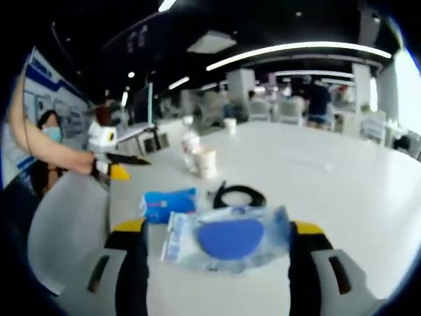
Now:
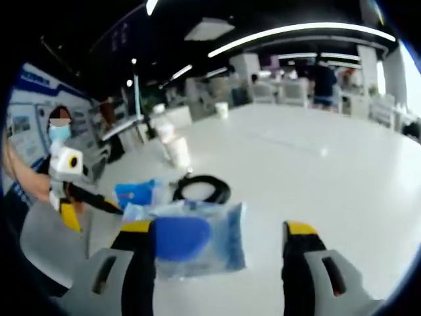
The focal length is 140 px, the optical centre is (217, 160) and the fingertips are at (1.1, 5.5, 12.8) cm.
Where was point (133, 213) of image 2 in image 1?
[180, 221]
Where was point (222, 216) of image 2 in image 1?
[270, 217]
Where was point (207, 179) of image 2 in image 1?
[241, 189]
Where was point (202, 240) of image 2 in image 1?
[258, 238]
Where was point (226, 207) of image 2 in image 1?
[272, 209]
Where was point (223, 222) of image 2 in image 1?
[273, 221]
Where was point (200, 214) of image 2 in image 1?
[251, 217]
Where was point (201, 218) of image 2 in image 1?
[254, 220]
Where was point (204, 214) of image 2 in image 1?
[254, 217]
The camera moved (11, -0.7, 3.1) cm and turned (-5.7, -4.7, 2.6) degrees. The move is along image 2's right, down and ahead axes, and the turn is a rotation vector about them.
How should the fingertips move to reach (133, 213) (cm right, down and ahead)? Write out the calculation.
In image 1: (180, 221)
Lens distortion: too large to triangulate
Estimated depth ~ 21.0 cm
Right of the camera ~ -15.3 cm
Down from the camera ~ 9.7 cm
Offset = (right, down, depth) - fingertips = (-15.3, 9.7, 21.0) - (1.1, 5.5, 12.8) = (-16.4, 4.2, 8.2) cm
Between the fingers? no
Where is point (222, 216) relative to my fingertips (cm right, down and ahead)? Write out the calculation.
In image 1: (270, 217)
Lens distortion: too large to triangulate
Estimated depth ~ 19.2 cm
Right of the camera ~ 0.8 cm
Down from the camera ~ 8.1 cm
Offset = (right, down, depth) - fingertips = (0.8, 8.1, 19.2) - (1.1, 5.5, 12.8) = (-0.3, 2.6, 6.4) cm
Between the fingers? no
